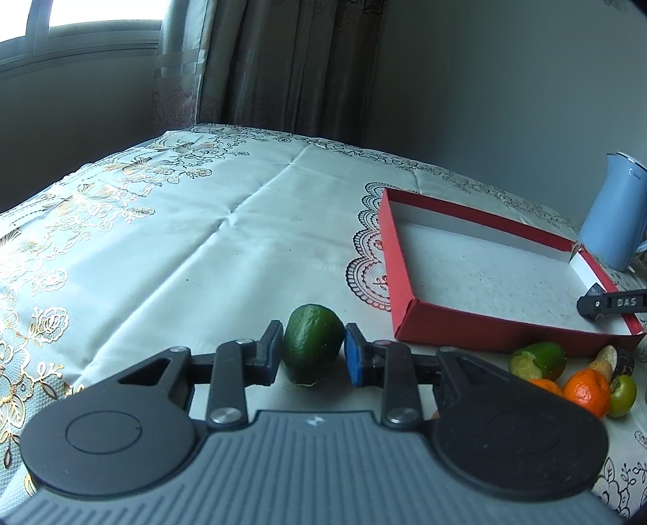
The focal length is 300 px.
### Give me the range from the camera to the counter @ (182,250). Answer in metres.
about 0.217 meters

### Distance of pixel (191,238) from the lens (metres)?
about 0.234 meters

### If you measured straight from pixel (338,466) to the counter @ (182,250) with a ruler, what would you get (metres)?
about 0.206 meters

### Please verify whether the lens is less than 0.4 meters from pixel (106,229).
yes

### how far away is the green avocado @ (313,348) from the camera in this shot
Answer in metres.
about 0.126 meters

